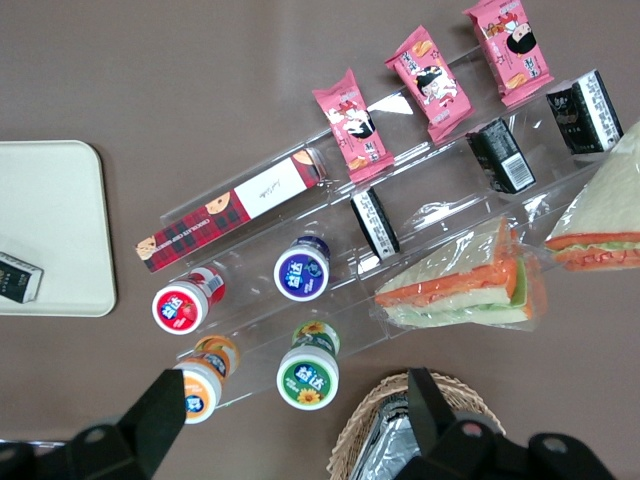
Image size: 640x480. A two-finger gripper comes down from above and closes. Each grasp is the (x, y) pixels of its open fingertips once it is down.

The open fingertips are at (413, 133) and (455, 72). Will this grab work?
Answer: Yes

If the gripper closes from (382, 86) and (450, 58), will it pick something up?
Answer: Yes

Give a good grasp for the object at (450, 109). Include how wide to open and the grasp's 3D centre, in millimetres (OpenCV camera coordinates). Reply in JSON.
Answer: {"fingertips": [[399, 109], [456, 64]], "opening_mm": 84, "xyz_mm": [125, -187, 468]}

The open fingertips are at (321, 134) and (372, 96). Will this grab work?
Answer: Yes

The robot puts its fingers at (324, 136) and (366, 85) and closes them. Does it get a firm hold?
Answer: Yes

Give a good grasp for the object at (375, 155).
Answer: [[329, 144], [378, 118]]

